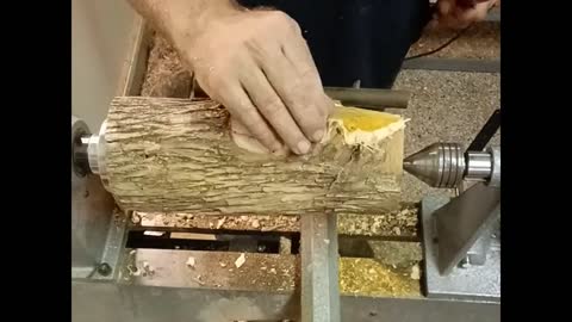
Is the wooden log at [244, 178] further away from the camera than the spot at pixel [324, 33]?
No.
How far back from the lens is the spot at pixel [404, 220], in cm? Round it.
154 centimeters.
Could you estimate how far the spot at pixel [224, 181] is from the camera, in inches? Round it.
52 inches.
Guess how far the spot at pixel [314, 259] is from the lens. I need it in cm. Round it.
133 centimeters.
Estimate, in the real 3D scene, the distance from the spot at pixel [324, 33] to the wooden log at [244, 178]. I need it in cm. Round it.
35 centimeters.
